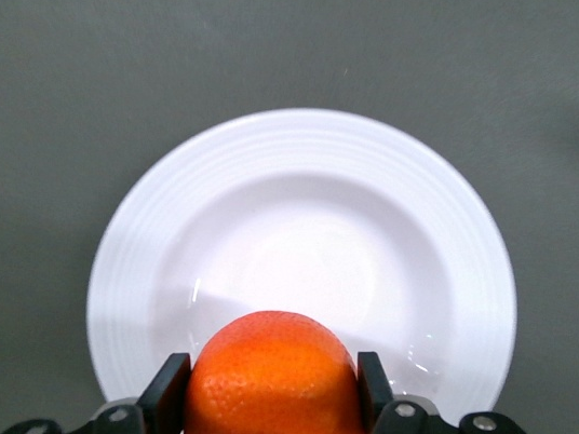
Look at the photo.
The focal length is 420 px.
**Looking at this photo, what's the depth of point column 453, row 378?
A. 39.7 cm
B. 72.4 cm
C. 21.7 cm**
C

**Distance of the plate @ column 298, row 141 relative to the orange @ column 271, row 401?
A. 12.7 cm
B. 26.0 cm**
A

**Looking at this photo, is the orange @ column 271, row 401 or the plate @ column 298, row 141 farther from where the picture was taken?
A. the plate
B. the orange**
A

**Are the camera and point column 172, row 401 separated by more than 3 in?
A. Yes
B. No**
A

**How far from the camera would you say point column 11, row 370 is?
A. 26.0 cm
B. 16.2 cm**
A

